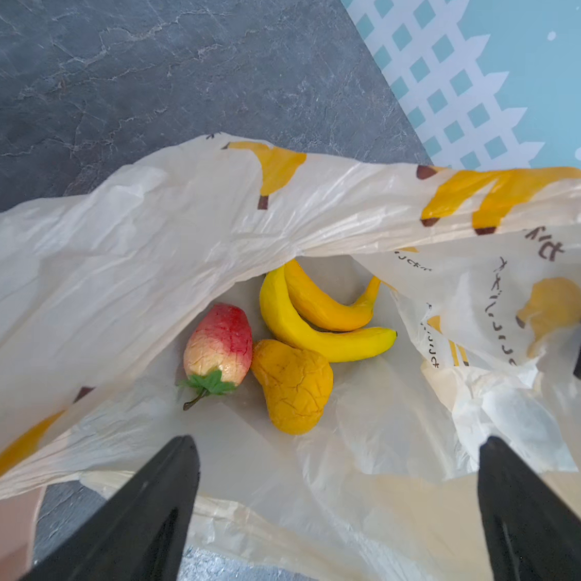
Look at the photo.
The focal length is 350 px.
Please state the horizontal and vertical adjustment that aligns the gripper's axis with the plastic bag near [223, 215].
left: 43 mm, up: 41 mm

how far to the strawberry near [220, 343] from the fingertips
192 mm

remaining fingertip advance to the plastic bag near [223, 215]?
72 mm

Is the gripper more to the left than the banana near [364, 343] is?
yes

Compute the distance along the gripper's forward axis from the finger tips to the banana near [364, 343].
235 mm

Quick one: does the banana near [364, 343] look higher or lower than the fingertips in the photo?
higher

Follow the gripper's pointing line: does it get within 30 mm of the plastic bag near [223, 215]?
no

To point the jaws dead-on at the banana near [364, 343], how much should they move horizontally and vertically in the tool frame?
right: 36 mm, down: 154 mm

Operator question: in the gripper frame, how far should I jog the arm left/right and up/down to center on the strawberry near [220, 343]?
left: 85 mm, down: 84 mm

